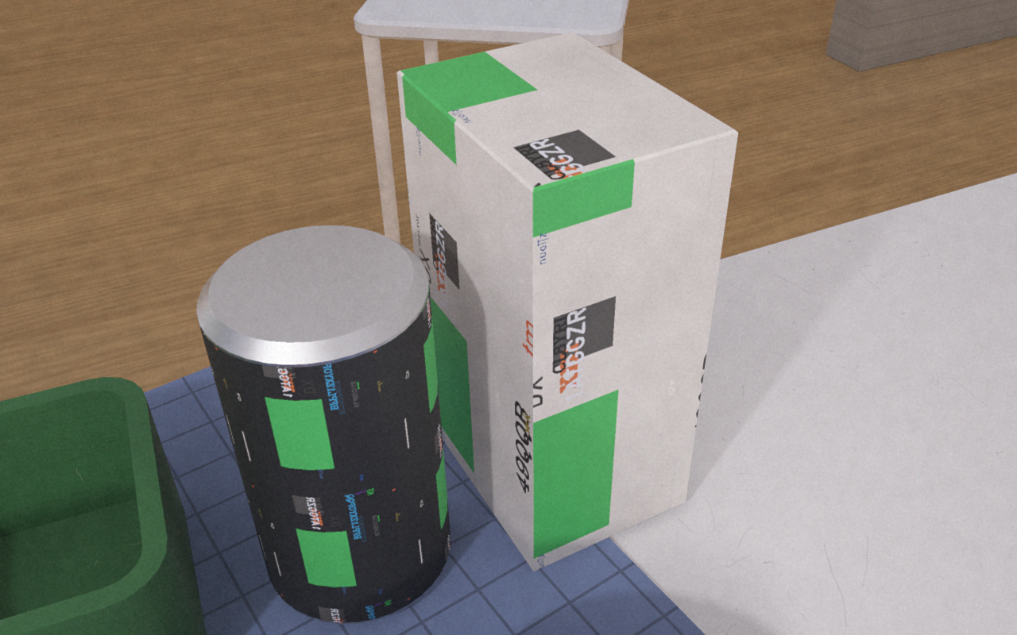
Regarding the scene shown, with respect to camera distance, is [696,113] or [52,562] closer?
[696,113]

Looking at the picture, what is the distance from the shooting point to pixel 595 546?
1.129 feet

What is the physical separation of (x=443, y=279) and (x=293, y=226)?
1.63 m

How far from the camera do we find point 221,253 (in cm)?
182.0

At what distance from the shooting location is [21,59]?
102.94 inches

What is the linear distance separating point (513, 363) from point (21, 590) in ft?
0.64

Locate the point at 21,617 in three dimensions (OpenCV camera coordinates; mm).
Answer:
(-132, 81, 255)

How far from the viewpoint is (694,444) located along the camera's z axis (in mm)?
387

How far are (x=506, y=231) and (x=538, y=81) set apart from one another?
0.06 m

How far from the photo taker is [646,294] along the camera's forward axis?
0.930 feet

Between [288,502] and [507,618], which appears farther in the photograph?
[507,618]

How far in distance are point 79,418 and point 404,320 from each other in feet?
0.48

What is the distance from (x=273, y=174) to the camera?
2068 millimetres

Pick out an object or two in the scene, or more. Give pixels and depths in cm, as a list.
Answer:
- can (334, 416): 25.8 cm

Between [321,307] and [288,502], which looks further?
[288,502]

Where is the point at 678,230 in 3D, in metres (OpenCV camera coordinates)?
(0.049, -0.025, 0.275)

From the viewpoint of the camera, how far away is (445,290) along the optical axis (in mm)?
326

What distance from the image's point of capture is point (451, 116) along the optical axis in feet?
0.90
